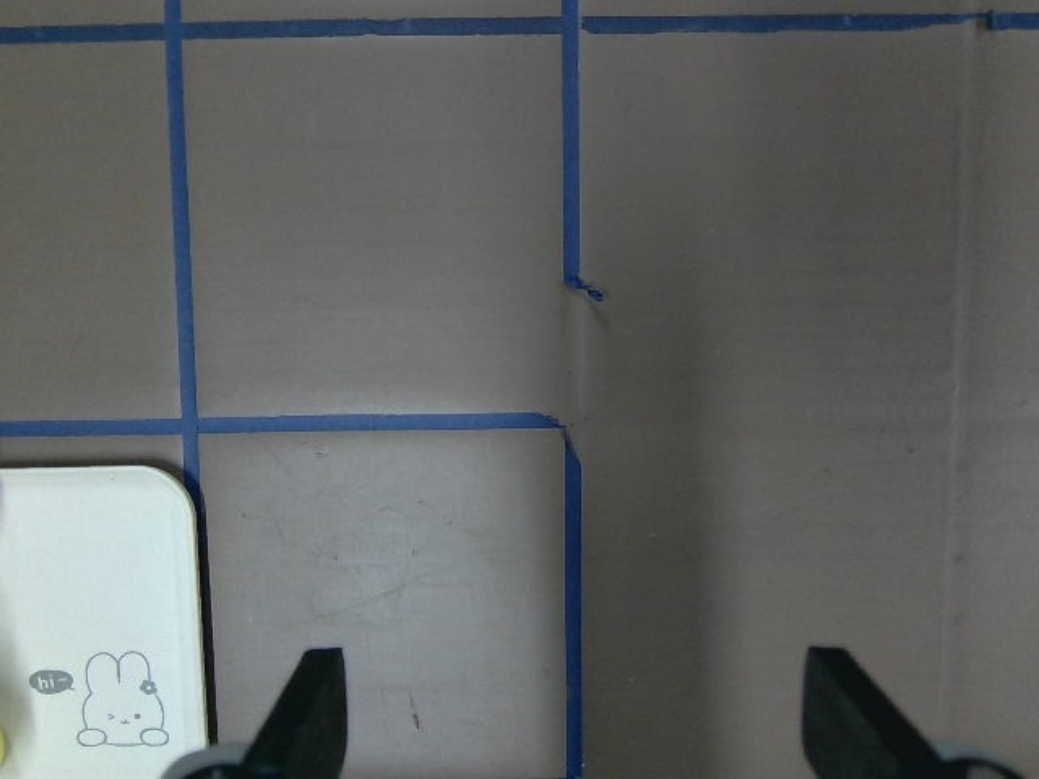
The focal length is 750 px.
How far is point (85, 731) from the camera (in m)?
0.48
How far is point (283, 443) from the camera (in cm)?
47.3
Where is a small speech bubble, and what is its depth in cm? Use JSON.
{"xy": [49, 682], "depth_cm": 48.3}
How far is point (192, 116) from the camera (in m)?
0.46
